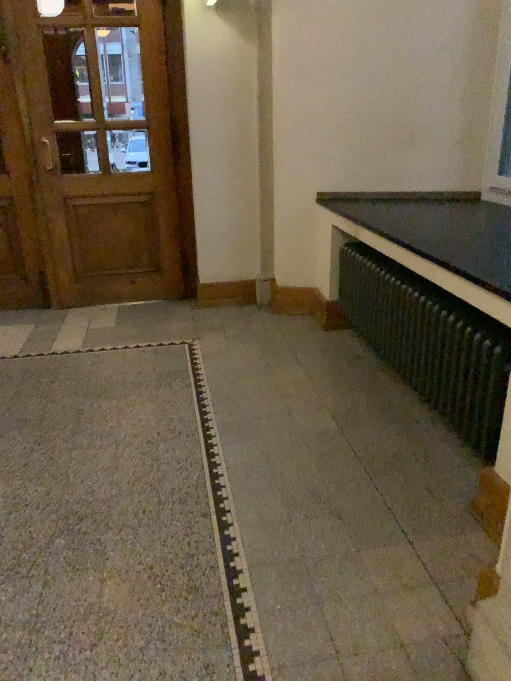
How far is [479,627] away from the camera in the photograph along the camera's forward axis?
4.83 ft

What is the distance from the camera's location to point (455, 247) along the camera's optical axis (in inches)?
146

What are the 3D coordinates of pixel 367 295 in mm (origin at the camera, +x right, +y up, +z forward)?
(684, 229, 3416)

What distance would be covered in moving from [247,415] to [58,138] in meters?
2.72

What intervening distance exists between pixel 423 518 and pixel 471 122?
8.93ft

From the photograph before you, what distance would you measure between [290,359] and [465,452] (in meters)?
1.36

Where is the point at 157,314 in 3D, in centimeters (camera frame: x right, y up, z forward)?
(-79, 15, 455)

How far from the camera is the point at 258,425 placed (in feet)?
9.37

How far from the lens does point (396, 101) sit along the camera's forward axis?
378 centimetres

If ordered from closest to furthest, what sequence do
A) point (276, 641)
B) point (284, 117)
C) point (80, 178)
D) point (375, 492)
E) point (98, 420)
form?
point (276, 641) → point (375, 492) → point (98, 420) → point (284, 117) → point (80, 178)

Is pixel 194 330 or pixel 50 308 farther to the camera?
pixel 50 308

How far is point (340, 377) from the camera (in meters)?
3.36

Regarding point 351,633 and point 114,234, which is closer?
point 351,633

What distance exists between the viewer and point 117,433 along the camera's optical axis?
2807mm

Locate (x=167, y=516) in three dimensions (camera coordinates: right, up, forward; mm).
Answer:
(-343, -724, 2230)

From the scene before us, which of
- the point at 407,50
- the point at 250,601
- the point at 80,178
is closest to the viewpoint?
the point at 250,601

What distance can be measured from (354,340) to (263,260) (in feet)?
3.64

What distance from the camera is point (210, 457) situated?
2.60 meters

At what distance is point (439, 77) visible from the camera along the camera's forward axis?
3670 mm

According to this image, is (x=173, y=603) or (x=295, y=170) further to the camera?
(x=295, y=170)

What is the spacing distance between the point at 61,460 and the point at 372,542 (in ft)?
4.74

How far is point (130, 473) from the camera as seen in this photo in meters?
2.50

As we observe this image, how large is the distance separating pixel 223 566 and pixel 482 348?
4.13 feet
